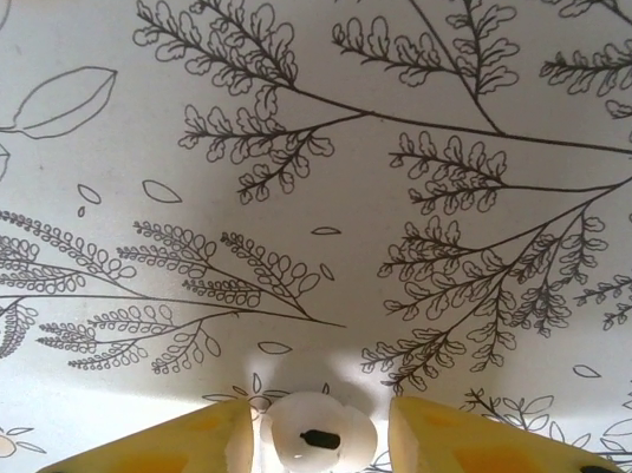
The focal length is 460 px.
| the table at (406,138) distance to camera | 0.074 metres |
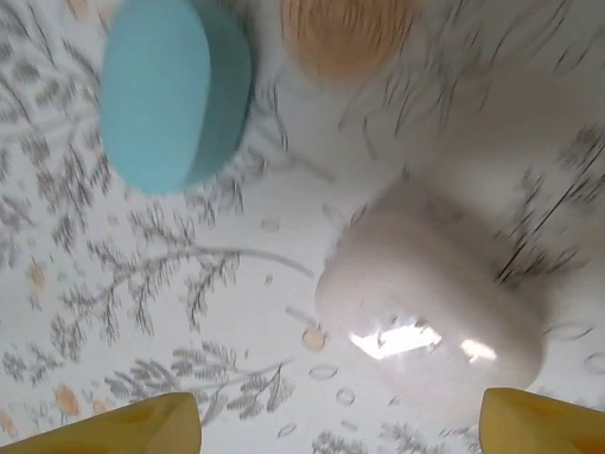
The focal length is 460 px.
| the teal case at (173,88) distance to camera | 0.129 metres |
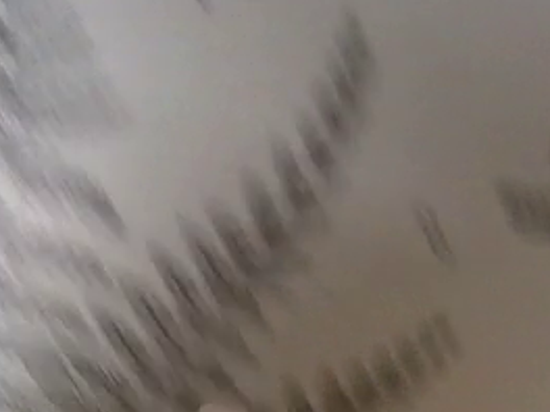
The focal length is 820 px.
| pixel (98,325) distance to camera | 0.079 metres |
